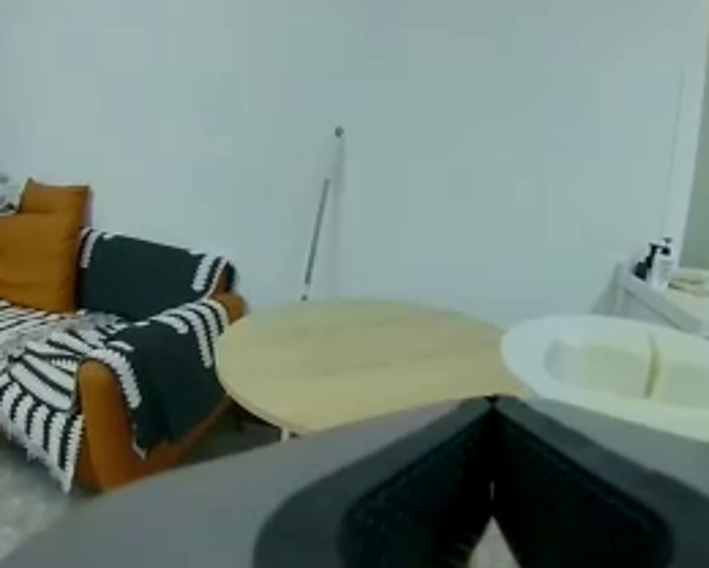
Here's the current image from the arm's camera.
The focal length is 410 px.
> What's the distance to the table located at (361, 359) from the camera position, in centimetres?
The depth is 73.5 cm.
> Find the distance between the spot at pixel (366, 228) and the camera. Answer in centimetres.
It's roughly 135.7 cm from the lens.
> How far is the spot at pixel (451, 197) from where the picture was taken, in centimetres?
Depth: 126.0 cm.
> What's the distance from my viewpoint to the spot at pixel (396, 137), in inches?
It's 49.5 in away.
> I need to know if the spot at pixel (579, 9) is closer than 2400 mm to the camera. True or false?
true
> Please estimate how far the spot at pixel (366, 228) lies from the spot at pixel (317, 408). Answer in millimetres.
Straight line: 858 mm.
